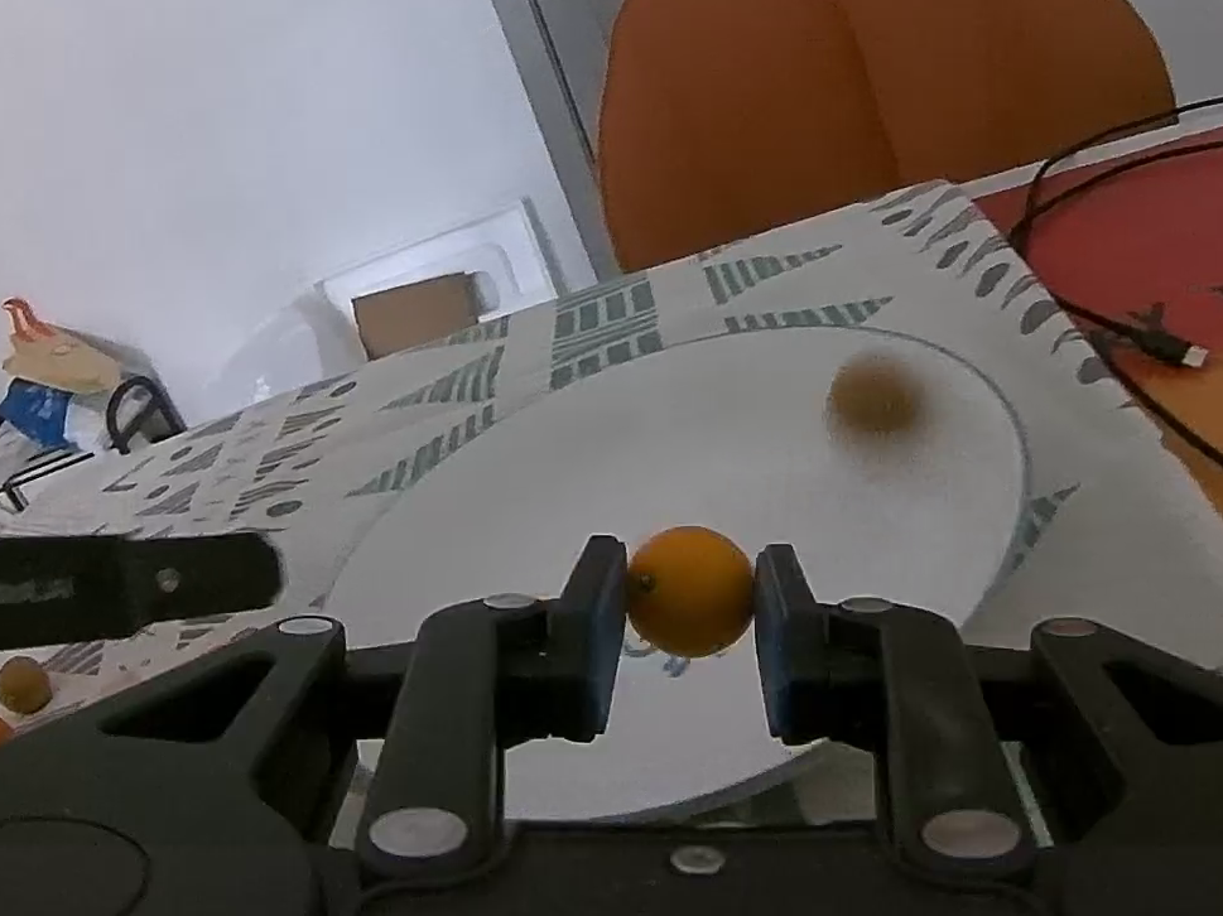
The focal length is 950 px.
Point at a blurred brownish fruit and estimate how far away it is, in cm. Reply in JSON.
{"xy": [871, 391], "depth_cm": 29.6}
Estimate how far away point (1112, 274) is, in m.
0.388
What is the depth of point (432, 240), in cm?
177.6
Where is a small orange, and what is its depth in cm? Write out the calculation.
Pixel: (689, 591)
Edge pixels: (689, 526), (689, 659)
Span in pixels = 659 − 526 = 133 px
Physical span ≈ 1.9 cm
Distance = focal length × physical span ÷ span in pixels = 950 × 1.9 ÷ 133 = 13.6 cm
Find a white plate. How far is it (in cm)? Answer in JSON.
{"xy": [545, 475], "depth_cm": 32.8}
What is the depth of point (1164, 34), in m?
1.109
